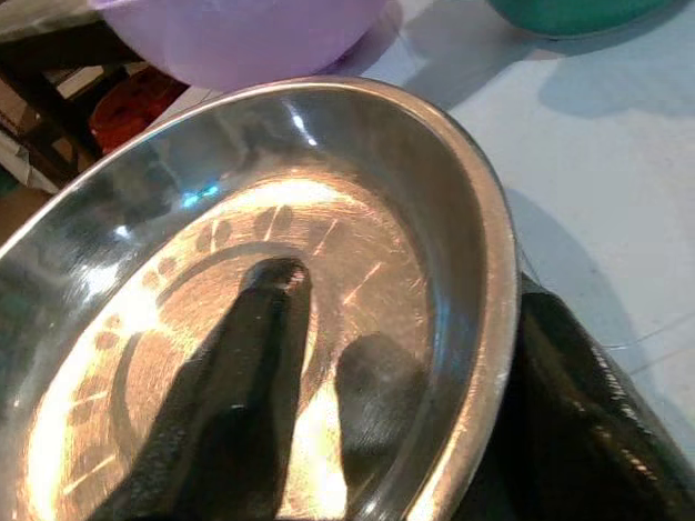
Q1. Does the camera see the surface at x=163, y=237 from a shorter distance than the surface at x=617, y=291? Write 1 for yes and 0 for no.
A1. 0

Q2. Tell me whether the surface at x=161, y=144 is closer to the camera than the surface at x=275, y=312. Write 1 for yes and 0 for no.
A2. 0

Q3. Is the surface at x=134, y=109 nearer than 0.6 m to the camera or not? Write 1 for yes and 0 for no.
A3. 0

